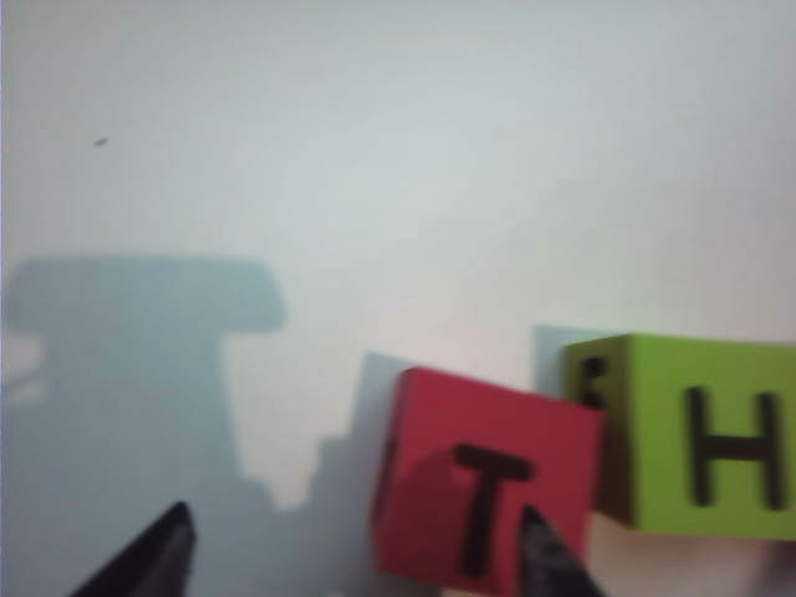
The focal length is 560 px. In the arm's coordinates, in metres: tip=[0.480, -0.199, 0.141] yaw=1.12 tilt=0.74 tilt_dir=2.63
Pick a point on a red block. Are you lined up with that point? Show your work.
Red block: pixel (476, 450)
Where the gripper would land if it went straight down: (362, 480)
Gap right in the image ≈ 0.029 m
Gap up in the image ≈ 0.012 m
Image right, in the arm's axes = (cos(yaw), sin(yaw)) = (cos(1.12), sin(1.12)) = (0.436, 0.900)
Image up, in the arm's axes = (-sin(yaw), cos(yaw)) = (-0.900, 0.436)
Move = gap right × image right + gap up × image up = 0.029 × (0.436, 0.900) + 0.012 × (-0.900, 0.436) = (0.002, 0.031) m
Target = tip + move = (0.480, -0.199) + (0.002, 0.031) = (0.482, -0.168) m
Length of the move = √(0.002² + 0.031²) = 0.031 m
Lined up (within 0.02 m)? 0.031 ≥ 0.02, so no
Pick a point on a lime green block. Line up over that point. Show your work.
Lime green block: pixel (700, 447)
Where the gripper would land if it went straight down: (362, 480)
Gap right in the image ≈ 0.087 m
Gap up in the image ≈ 0.014 m
Image right, in the arm's axes = (cos(yaw), sin(yaw)) = (cos(1.12), sin(1.12)) = (0.436, 0.900)
Image up, in the arm's axes = (-sin(yaw), cos(yaw)) = (-0.900, 0.436)
Move = gap right × image right + gap up × image up = 0.087 × (0.436, 0.900) + 0.014 × (-0.900, 0.436) = (0.025, 0.084) m
Target = tip + move = (0.480, -0.199) + (0.025, 0.084) = (0.505, -0.115) m
Length of the move = √(0.025² + 0.084²) = 0.088 m
Lined up before the move (within 0.02 m)? 0.088 ≥ 0.02, so no
